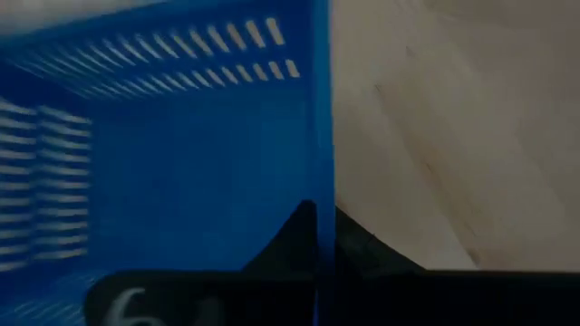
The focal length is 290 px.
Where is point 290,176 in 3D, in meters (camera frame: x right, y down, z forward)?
(-0.001, 0.006, 0.171)

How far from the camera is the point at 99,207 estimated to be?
205 mm

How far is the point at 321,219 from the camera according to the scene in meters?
0.083

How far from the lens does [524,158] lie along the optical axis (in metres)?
0.141

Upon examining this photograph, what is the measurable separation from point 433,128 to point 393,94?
1.08 inches

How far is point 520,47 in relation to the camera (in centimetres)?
14.2

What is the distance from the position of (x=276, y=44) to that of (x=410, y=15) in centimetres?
7.5

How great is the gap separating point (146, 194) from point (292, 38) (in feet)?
0.454

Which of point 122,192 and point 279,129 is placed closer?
point 279,129

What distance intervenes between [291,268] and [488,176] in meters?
0.132

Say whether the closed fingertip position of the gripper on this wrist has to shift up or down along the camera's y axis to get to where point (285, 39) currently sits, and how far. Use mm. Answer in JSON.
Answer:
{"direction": "up", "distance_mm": 80}

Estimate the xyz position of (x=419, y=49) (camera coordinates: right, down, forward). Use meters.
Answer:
(0.068, -0.062, 0.155)

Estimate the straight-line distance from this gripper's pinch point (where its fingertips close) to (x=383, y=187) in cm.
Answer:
6.5

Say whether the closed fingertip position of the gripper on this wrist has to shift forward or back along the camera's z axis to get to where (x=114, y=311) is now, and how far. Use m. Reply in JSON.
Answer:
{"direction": "back", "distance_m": 0.075}

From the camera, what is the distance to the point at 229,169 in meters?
0.181

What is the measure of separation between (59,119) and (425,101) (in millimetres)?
233

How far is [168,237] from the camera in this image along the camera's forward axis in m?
0.189

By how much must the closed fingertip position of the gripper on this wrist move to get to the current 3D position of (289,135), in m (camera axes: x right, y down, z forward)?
(-0.012, -0.037, 0.063)

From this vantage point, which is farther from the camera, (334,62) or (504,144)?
(334,62)

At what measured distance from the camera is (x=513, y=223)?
0.143 m

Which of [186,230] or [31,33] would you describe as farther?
[186,230]

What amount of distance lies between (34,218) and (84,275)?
4.8 centimetres

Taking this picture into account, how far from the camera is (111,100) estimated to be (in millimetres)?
205

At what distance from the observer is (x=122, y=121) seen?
0.204 m

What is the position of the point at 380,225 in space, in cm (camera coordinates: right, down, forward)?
(4.8, 3.2, 16.1)
